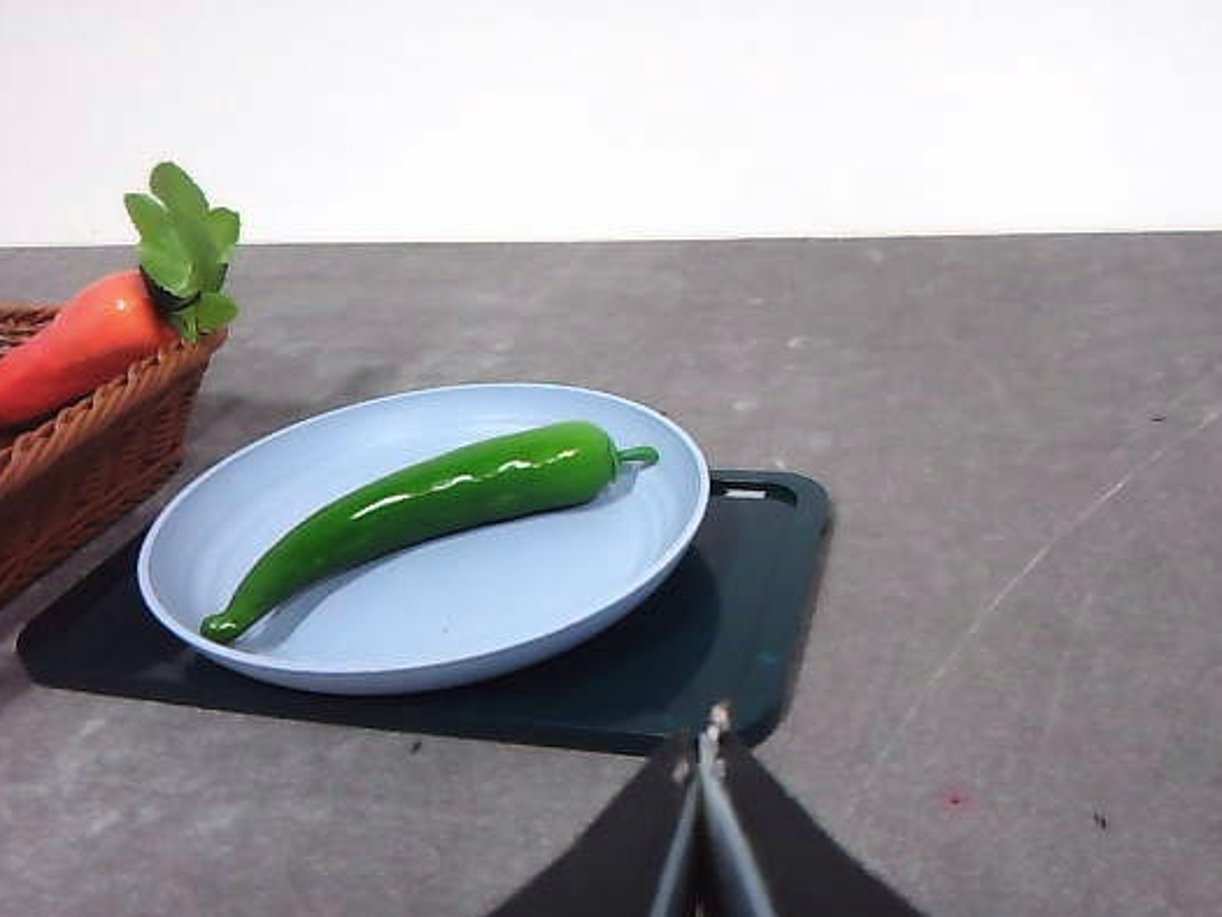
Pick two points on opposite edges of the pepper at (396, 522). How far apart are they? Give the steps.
Actual size: about 14.1 cm
Edge pixels: (238, 586), (608, 439)
Apparent size = sqrt((608 - 238)^2 + (586 - 439)^2) = 398 px
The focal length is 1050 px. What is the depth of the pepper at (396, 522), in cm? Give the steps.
Distance from the camera = focal length * actual size / apparent size = 1050 * 14.1 / 398 = 37.2 cm
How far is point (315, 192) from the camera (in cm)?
75.7
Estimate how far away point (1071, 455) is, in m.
0.440
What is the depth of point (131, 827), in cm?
29.8
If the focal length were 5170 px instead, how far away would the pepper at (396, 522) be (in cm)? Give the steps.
Distance from the camera = focal length * actual size / apparent size = 5170 * 14.1 / 398 = 183.2 cm
